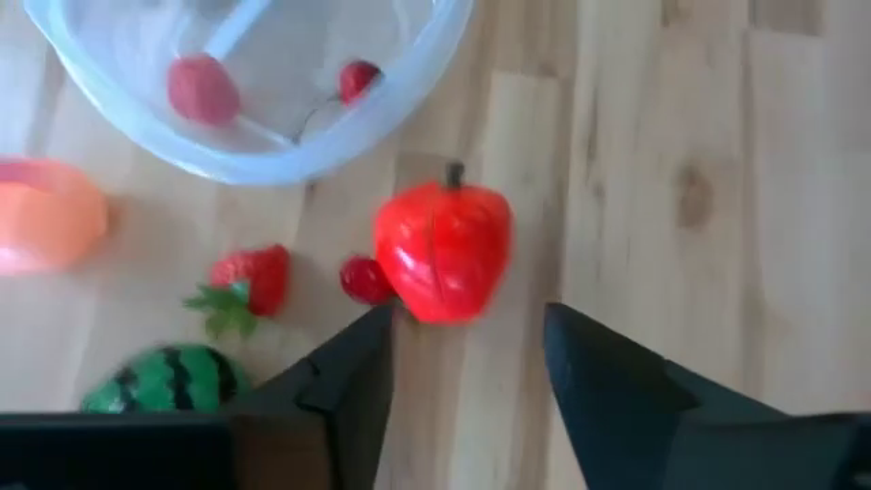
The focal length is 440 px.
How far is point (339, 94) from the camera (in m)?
0.225
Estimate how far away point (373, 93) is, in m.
0.227
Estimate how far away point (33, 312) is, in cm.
20.7
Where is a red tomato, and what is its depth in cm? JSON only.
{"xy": [442, 252], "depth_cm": 16.9}
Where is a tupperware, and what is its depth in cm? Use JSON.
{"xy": [407, 82], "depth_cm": 22.8}
